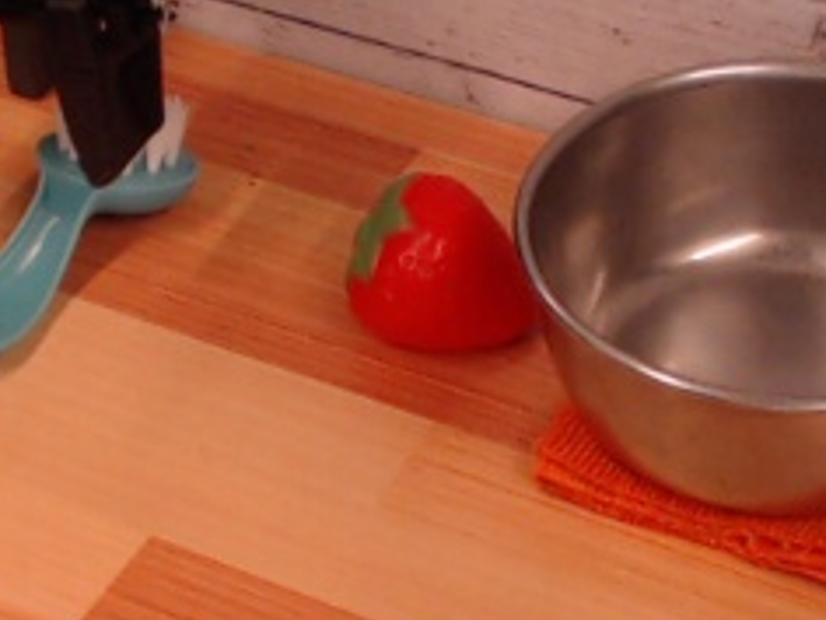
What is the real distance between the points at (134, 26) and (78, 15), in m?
0.01
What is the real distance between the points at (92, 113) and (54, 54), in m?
0.02
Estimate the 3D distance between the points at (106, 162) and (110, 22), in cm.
3.6
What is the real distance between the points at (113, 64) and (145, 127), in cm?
3.4
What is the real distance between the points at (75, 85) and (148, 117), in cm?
3.3
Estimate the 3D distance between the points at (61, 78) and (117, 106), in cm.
1.4
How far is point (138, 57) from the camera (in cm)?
49.8
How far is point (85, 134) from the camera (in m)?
0.49
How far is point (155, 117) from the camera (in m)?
0.51
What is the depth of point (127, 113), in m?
0.50
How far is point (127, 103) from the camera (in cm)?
49.9
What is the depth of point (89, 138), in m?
0.49
